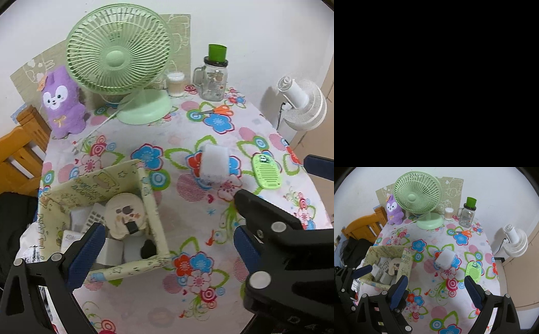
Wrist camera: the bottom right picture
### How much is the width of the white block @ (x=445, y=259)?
Approximately 5.8cm

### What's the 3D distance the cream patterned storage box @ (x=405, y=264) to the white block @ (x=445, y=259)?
Approximately 15.0cm

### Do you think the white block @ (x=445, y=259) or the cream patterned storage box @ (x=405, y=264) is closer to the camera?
The cream patterned storage box

